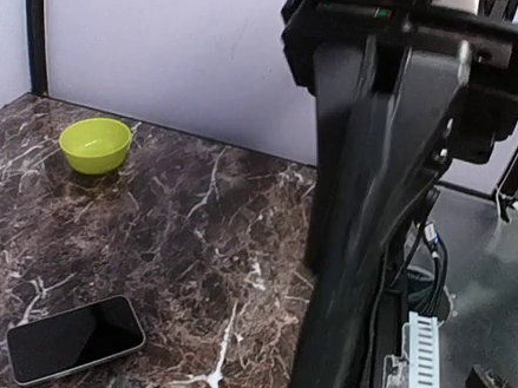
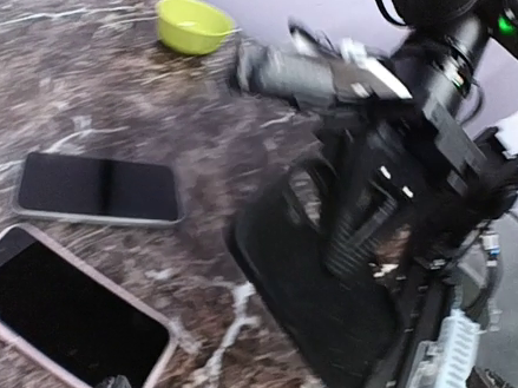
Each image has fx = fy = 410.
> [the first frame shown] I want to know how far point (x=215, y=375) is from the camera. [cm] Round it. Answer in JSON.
{"answer_cm": 38}
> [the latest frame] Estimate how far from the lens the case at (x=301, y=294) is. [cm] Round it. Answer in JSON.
{"answer_cm": 22}
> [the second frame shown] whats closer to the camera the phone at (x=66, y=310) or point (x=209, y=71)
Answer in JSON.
{"answer": "phone at (x=66, y=310)"}
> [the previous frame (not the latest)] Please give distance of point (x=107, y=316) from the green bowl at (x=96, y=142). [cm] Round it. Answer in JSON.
{"answer_cm": 33}
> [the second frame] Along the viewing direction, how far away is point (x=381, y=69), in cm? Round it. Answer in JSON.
{"answer_cm": 21}
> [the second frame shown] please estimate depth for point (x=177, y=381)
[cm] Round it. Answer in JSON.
{"answer_cm": 26}
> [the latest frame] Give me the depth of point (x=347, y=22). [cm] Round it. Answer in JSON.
{"answer_cm": 65}
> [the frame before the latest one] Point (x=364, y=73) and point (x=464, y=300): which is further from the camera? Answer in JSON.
{"answer": "point (x=464, y=300)"}
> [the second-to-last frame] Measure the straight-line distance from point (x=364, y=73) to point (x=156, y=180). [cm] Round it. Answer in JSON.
{"answer_cm": 51}
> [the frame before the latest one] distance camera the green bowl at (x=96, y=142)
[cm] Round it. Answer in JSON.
{"answer_cm": 63}
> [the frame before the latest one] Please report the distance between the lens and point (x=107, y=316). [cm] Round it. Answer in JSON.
{"answer_cm": 40}
